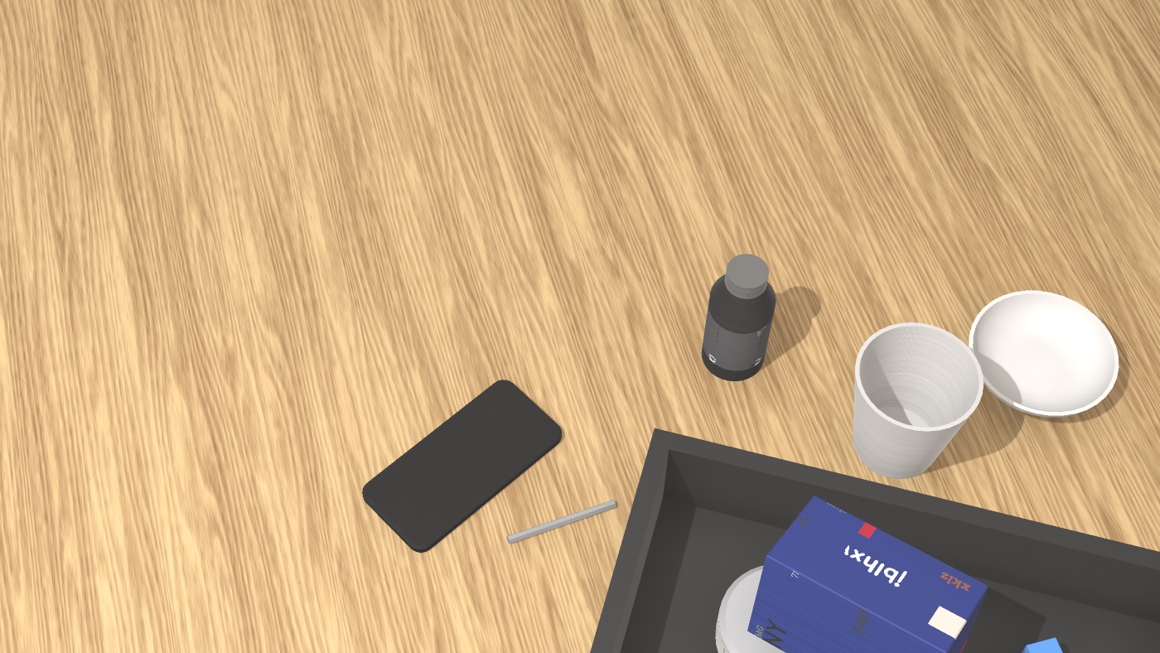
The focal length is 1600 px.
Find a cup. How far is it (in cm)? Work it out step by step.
Location: (911, 394)
Edges: (916, 475), (920, 323)
Apparent size = √((920 - 916)² + (475 - 323)²) = 152 px
Real size ≈ 10.9 cm
Depth = focal length · real size / apparent size = 1600 · 10.9 / 152 = 114.7 cm
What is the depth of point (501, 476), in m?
1.15
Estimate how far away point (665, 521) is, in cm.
113.3
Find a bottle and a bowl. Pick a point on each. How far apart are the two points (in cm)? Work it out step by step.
Bottle: at (739, 320), depth ≈ 113.7 cm
Bowl: at (1044, 353), depth ≈ 121.6 cm
Difference in the image plane ≈ 24.1 cm
Depth difference = 121.6 - 113.7 = 7.9 cm
Distance = √(difference in the image plane² + depth difference²) = √(24.1² + 7.9²) = 25.4 cm
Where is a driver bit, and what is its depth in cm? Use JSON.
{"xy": [561, 521], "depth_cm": 113.0}
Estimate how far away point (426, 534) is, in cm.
111.9
